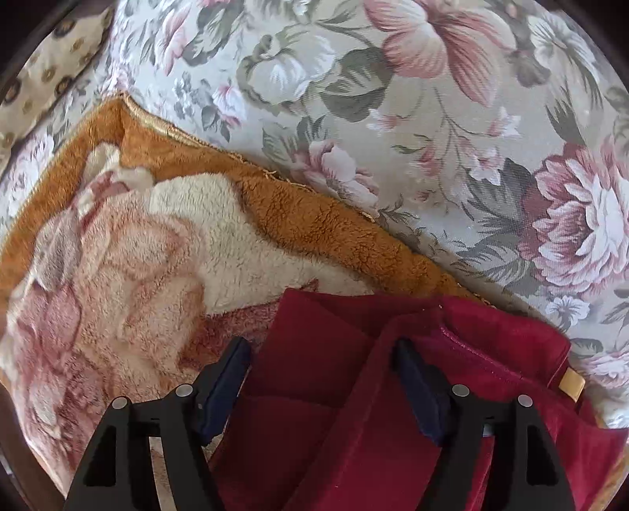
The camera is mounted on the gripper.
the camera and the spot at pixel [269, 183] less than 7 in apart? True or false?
True
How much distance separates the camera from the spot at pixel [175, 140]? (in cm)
The depth is 18.5 cm.
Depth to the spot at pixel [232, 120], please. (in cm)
Depth: 14.2 cm.
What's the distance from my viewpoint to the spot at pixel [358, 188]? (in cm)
Close to 13.5 cm.
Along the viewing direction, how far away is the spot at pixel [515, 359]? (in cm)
Depth: 10.0 cm.
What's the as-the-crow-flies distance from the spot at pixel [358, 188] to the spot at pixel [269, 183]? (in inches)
My estimate is 2.1 in.
